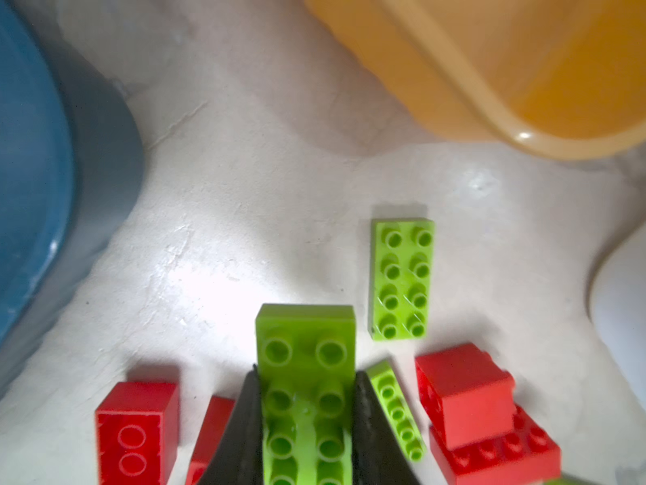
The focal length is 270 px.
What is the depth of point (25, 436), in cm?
15.2
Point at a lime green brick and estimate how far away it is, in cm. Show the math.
Location: (382, 378)
Endpoints: (376, 364), (418, 460)
Span in the image = sqrt((418 - 376)^2 + (460 - 364)^2) = 105 px
True span ≈ 6.7 cm
Depth = focal length * true span / span in the image = 270 * 6.7 / 105 = 17.2 cm
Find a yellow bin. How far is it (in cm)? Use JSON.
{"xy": [557, 57], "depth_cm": 13.8}
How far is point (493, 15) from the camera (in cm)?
13.7
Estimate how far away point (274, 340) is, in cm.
8.3
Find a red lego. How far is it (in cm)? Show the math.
Location: (466, 389)
Endpoints: (423, 406), (513, 379)
Span in the image = sqrt((513 - 423)^2 + (406 - 379)^2) = 94 px
True span ≈ 5.2 cm
Depth = focal length * true span / span in the image = 270 * 5.2 / 94 = 14.9 cm
